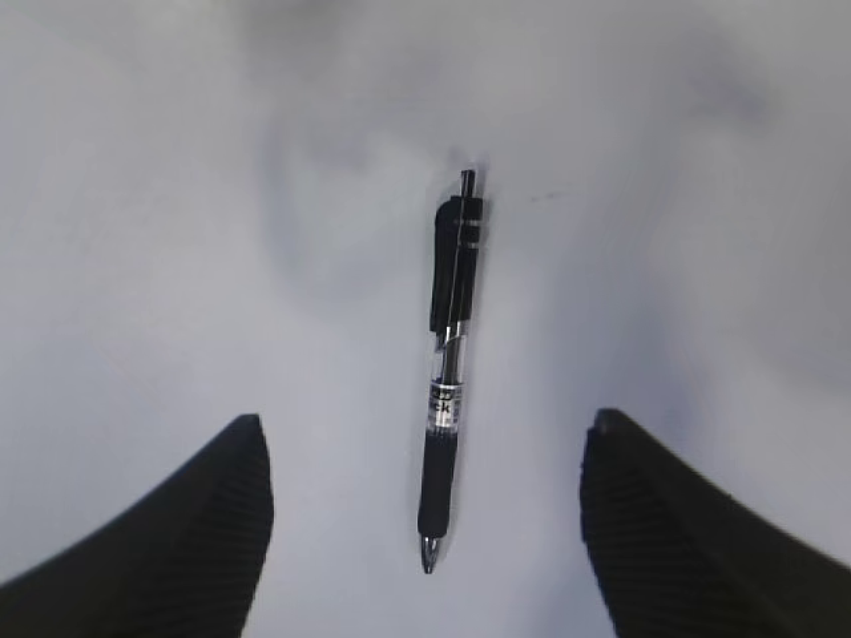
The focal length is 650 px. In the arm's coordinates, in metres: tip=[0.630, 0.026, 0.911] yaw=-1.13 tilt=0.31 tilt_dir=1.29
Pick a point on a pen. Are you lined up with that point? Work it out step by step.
Pen: at (459, 215)
Going straight down, the gripper lands at: (491, 294)
Error right in the picture ≈ -0.011 m
Error up in the picture ≈ 0.028 m
Picture right, in the arm's axes = (cos(yaw), sin(yaw)) = (cos(-1.13), sin(-1.13)) = (0.427, -0.904)
Picture up, in the arm's axes = (-sin(yaw), cos(yaw)) = (0.904, 0.427)
Move = error right · picture right + error up · picture up = -0.011 · (0.427, -0.904) + 0.028 · (0.904, 0.427) = (0.021, 0.022) m
Goal = tip + move = (0.630, 0.026) + (0.021, 0.022) = (0.651, 0.048) m
Length of the move = √(0.021² + 0.022²) = 0.030 m
Lined up (within 0.02 m)? 0.030 ≥ 0.02, so no
